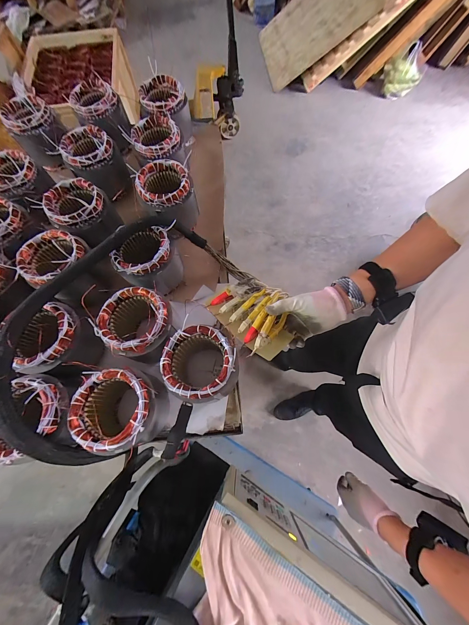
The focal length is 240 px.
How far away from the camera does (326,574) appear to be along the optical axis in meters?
0.416

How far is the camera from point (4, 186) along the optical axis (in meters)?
0.659

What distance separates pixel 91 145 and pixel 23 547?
184.3cm

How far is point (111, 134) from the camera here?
846 millimetres

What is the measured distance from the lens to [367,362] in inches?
19.41

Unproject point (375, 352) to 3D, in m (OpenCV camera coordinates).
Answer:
(0.277, 0.079, 0.468)

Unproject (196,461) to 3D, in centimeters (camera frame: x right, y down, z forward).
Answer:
(-10.6, 41.8, 66.8)

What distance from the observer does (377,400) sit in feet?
1.434

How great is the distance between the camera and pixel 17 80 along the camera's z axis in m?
1.776

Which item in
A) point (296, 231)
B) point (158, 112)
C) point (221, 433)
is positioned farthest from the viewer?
point (296, 231)

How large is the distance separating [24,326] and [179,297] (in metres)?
0.347

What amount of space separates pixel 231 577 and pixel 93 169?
40.42 inches

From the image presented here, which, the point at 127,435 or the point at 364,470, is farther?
the point at 364,470

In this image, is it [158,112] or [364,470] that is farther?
[364,470]

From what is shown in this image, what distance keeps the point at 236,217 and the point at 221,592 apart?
1918mm

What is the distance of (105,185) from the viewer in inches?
30.40

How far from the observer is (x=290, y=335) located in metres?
0.452

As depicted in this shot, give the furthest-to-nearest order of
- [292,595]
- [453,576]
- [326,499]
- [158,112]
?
[326,499] > [158,112] > [292,595] > [453,576]

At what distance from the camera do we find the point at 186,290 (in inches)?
27.69

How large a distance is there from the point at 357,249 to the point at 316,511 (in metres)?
1.635

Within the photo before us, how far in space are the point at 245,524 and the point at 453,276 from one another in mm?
509

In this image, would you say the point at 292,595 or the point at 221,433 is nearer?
the point at 292,595

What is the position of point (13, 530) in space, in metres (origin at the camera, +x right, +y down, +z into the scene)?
(-1.125, 1.110, 1.212)
